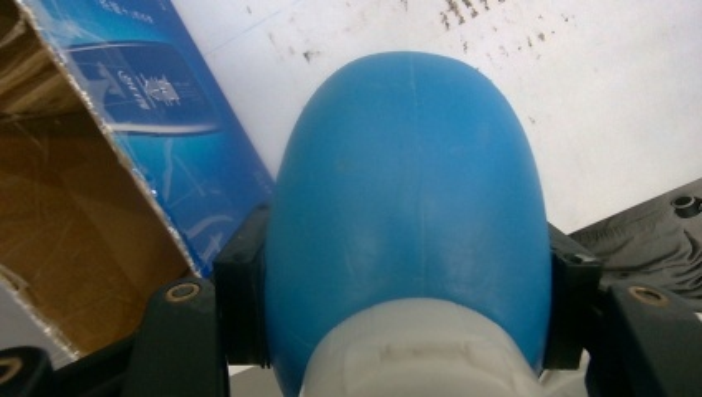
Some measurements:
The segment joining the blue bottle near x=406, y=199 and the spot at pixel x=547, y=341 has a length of 5 centimetres.
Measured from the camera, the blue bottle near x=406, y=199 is 7 centimetres away.
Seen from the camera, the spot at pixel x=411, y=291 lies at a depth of 6 centimetres.
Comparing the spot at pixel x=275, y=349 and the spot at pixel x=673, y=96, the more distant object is the spot at pixel x=673, y=96.
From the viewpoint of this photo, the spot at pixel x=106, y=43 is 18 centimetres away.
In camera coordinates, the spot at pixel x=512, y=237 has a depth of 7 centimetres.
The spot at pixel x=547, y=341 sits 8 centimetres from the camera.
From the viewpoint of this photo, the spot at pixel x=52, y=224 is 22 centimetres away.
